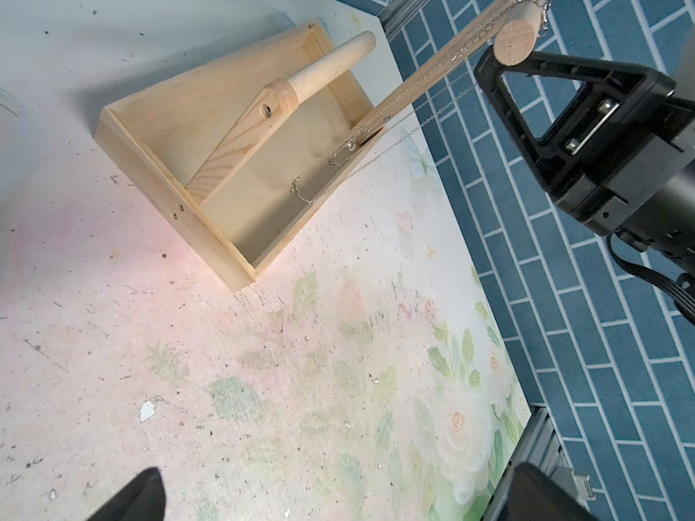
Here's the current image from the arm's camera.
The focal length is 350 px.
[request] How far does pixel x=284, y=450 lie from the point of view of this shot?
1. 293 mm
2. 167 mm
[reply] 1.
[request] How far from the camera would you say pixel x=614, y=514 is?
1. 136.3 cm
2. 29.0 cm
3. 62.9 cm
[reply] 3.
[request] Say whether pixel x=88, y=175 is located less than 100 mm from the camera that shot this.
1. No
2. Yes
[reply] 1.
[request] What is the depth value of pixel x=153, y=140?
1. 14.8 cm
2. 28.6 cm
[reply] 2.
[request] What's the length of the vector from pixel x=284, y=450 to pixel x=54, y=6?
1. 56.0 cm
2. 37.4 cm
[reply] 2.
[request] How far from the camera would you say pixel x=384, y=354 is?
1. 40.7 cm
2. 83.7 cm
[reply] 1.
